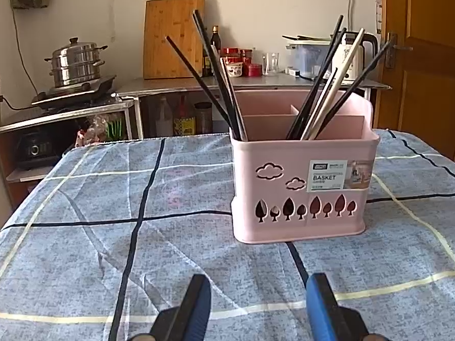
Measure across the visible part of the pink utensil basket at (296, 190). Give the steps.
True span ≈ 13.9 cm
Opposite edges: (233, 166), (372, 166)
Span in the image = 372 − 233 = 139 px
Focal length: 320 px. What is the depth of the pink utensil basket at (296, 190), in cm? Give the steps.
Distance from the camera = focal length × true span / span in the image = 320 × 13.9 / 139 = 32.0 cm
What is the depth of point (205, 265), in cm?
28.8
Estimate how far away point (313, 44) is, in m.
1.347
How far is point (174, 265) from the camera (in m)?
0.287
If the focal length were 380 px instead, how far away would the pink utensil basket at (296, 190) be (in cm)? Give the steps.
Distance from the camera = focal length × true span / span in the image = 380 × 13.9 / 139 = 38.0 cm
